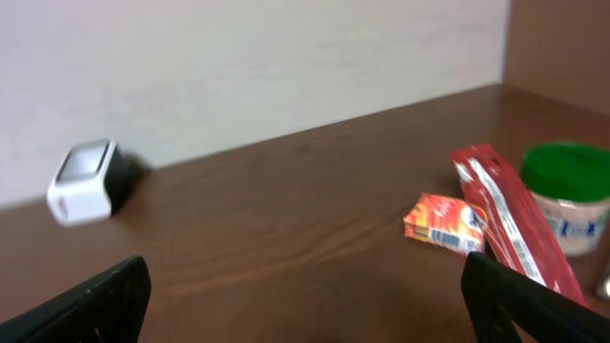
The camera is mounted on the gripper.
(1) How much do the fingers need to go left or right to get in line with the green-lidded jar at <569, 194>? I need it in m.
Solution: right 0.215 m
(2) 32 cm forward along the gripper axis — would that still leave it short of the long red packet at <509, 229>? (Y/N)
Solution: N
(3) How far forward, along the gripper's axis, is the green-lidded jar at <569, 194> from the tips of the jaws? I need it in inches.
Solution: approximately 5.8 in
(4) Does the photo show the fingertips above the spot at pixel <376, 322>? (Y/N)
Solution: Y
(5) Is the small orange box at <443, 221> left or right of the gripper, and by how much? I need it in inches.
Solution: right 5.4 in
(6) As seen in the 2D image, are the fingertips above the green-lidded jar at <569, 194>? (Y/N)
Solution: N
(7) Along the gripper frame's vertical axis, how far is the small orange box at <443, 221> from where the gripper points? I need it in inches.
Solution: down 3.9 in
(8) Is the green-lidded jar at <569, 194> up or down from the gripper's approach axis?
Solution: down
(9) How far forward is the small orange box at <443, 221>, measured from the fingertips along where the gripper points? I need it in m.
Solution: approximately 0.182 m
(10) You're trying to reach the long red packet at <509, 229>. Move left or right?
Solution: right
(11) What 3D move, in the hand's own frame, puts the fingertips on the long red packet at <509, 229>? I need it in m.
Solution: right 0.179 m, down 0.086 m and forward 0.150 m
